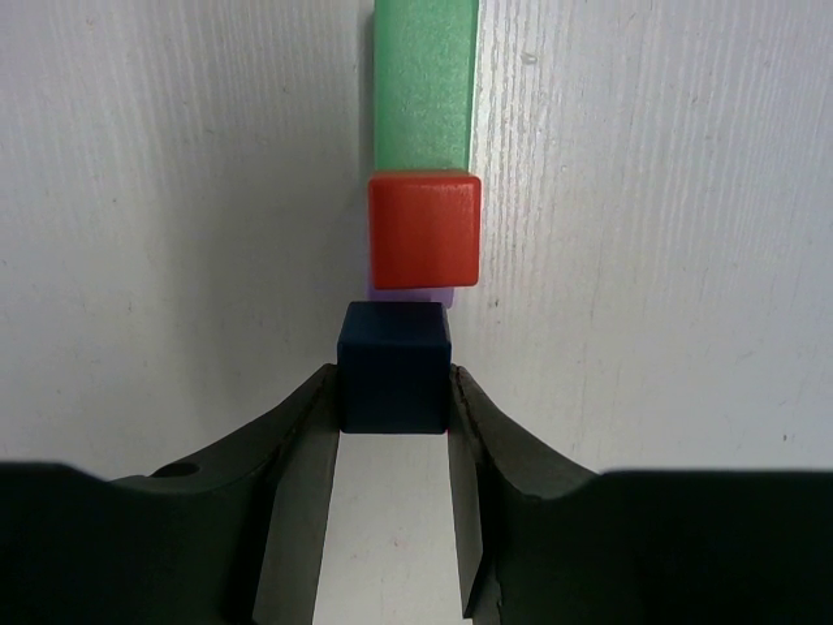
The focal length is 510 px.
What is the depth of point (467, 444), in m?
0.094
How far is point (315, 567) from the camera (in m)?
0.112
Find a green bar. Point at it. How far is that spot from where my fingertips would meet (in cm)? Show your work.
Where the fingertips would meet: pixel (395, 377), depth ≈ 14.9 cm
Green bar: pixel (426, 38), depth ≈ 14.7 cm
Forward = object depth - fingertip depth = 14.7 - 14.9 = -0.2 cm
Right of the fingertips ≈ 0.9 cm
Down from the fingertips ≈ -9.9 cm
Total distance = √(forward² + right² + down²) = √((-0.2)² + 0.9² + (-9.9)²) = 9.9 cm
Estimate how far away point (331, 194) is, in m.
0.188
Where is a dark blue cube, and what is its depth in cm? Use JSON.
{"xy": [395, 344], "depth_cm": 13.4}
